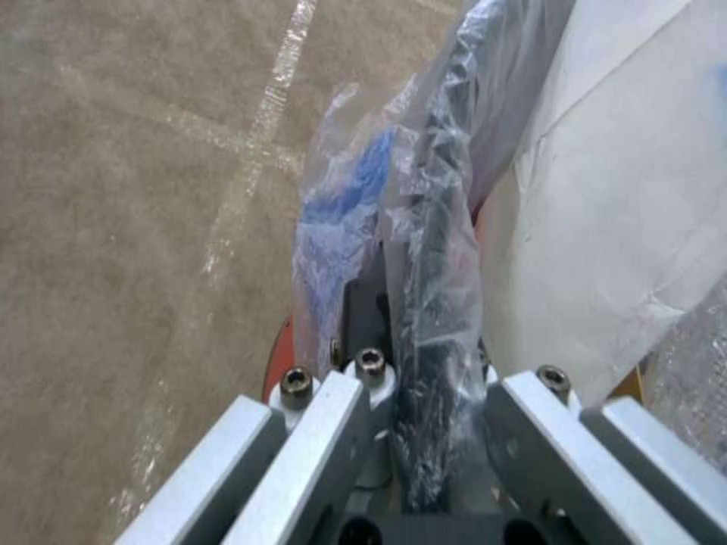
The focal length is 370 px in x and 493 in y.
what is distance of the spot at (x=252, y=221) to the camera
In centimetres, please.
56.9 cm
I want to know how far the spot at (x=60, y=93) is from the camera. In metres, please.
0.587 m
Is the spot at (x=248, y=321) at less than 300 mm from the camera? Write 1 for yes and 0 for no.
0
